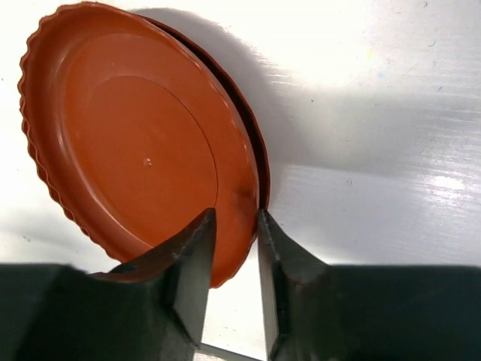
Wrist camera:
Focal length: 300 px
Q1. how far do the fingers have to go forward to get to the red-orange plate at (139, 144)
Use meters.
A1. Roughly 0.057m.

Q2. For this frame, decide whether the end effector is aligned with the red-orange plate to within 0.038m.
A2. Nope.

